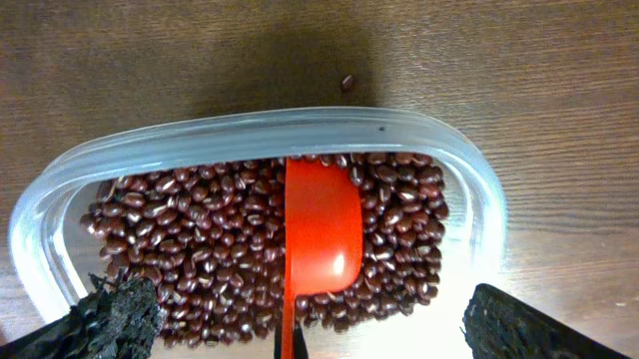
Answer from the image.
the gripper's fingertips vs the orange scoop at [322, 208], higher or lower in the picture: lower
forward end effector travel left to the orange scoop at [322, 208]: 32 millimeters
